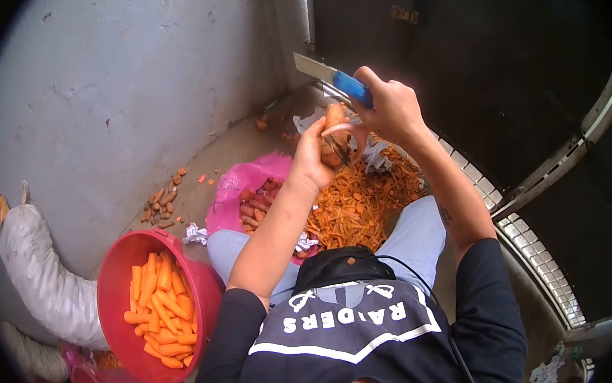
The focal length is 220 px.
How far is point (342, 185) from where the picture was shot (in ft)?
3.12

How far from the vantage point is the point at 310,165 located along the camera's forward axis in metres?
0.31

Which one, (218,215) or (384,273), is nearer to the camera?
(384,273)

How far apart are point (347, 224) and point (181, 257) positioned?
0.66 metres

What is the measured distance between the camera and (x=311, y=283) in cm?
41.9

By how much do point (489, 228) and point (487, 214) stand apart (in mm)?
24

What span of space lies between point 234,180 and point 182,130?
617 millimetres

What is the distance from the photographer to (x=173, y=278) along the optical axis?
549 millimetres

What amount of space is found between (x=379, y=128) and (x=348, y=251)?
270 mm

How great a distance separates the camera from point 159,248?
59.6cm

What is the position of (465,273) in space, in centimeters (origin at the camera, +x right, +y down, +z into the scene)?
(23.8, 12.2, 24.6)

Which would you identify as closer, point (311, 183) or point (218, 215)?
point (311, 183)

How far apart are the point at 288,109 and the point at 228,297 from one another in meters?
1.39

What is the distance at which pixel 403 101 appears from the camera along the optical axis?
24.0cm

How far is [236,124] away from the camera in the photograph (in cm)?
139.0

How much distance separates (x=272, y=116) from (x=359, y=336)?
1.39 meters

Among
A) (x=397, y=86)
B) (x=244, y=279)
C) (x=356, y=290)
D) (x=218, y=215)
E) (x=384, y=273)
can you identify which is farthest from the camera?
(x=218, y=215)

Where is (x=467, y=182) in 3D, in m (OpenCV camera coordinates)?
(0.238, -0.014, 0.259)

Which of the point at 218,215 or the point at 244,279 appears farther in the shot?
the point at 218,215

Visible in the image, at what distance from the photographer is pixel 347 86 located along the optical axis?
241 mm

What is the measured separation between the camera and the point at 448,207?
277 millimetres

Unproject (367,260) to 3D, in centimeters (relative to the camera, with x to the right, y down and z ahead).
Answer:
(12.8, 14.2, 42.8)

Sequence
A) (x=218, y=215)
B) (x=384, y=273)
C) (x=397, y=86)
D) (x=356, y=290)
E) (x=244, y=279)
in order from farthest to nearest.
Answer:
(x=218, y=215) > (x=384, y=273) > (x=244, y=279) > (x=356, y=290) > (x=397, y=86)
